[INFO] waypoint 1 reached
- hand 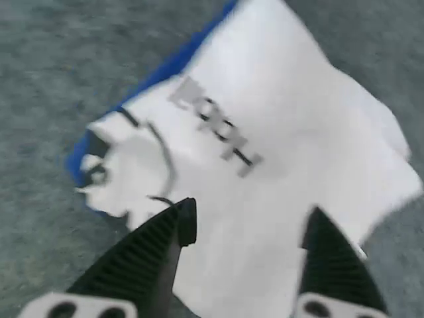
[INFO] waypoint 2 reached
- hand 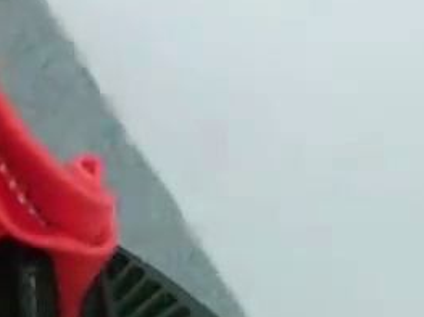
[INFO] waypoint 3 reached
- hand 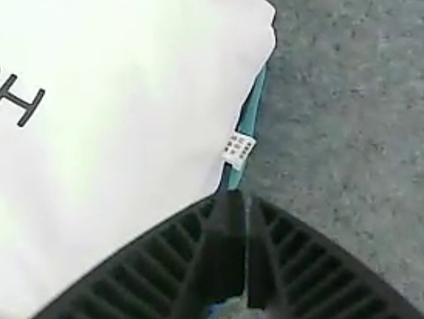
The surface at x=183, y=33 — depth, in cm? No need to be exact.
About 30 centimeters
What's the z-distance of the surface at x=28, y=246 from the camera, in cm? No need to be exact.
About 27 centimeters
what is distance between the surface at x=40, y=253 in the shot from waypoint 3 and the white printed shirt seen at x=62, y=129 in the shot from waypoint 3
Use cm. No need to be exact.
About 5 centimeters
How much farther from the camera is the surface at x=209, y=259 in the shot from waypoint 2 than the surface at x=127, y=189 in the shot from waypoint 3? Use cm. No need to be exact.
20 centimeters
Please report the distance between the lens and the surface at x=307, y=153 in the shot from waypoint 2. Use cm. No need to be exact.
About 43 centimeters
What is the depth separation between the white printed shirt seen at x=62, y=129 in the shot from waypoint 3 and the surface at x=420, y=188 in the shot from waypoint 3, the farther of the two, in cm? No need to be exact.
About 12 centimeters
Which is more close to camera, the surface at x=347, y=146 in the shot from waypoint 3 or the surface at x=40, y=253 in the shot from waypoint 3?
The surface at x=40, y=253 in the shot from waypoint 3
